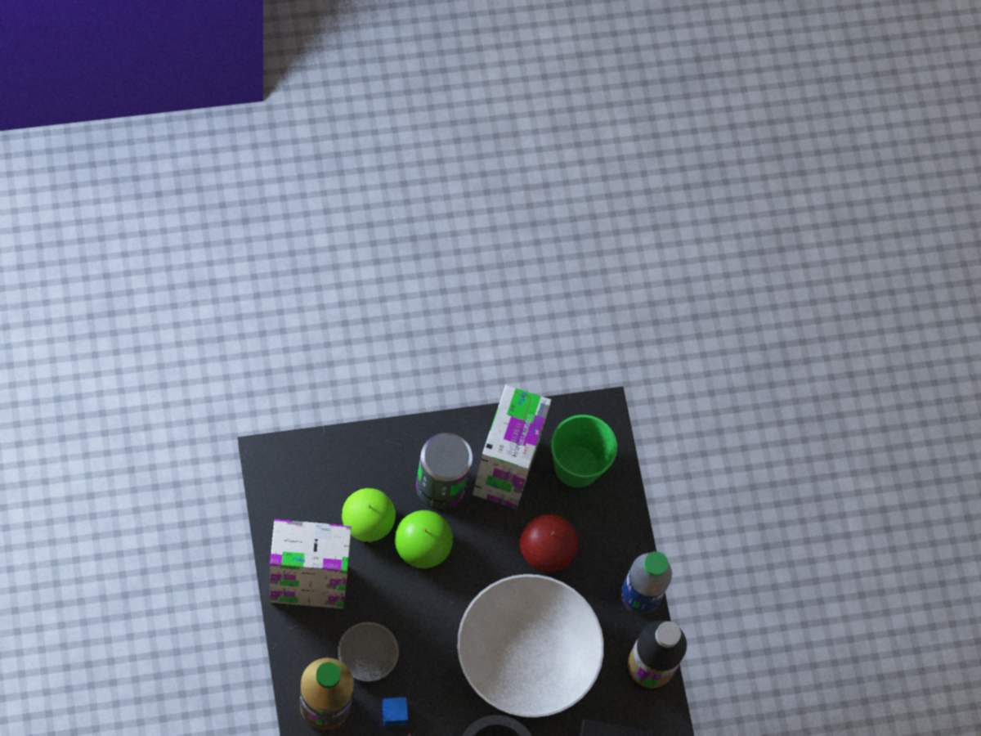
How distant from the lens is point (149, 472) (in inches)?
159.79

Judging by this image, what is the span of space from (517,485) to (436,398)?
3.004 feet

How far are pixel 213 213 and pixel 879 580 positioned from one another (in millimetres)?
1270

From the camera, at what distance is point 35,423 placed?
4073 mm

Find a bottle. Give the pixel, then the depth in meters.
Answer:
[646,583], 3.188 meters

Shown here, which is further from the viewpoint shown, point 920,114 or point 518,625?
point 920,114

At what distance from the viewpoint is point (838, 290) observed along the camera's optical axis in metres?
4.284

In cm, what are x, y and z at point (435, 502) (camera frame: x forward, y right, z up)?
(329.4, -7.3, -17.7)

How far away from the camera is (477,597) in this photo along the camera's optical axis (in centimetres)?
322.7

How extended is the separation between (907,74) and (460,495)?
1.558 meters

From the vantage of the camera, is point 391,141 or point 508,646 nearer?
point 508,646

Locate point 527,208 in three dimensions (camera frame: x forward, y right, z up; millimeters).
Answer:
(4291, 64, 273)

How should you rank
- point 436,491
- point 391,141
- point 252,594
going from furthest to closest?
point 391,141 > point 252,594 > point 436,491

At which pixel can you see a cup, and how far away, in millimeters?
[582,450], 3365 millimeters

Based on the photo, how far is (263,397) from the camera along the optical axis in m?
4.123

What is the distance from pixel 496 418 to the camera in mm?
3201

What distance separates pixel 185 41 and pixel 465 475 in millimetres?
1181

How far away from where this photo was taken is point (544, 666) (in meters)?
3.249

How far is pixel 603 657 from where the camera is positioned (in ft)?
10.710
